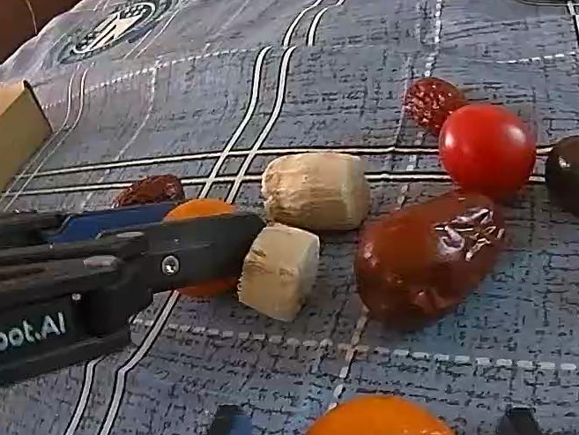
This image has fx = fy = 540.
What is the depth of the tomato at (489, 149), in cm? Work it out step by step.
Physical span ~ 3.0 cm
Endpoints: (441, 134), (533, 164)
Span in pixels = sqrt((533 - 441)**2 + (164 - 134)**2) = 97 px
Depth = focal length * physical span / span in pixels = 540 * 3.0 / 97 = 16.7 cm
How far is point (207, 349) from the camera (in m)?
0.162
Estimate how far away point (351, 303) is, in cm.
16.2
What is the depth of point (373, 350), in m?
0.149
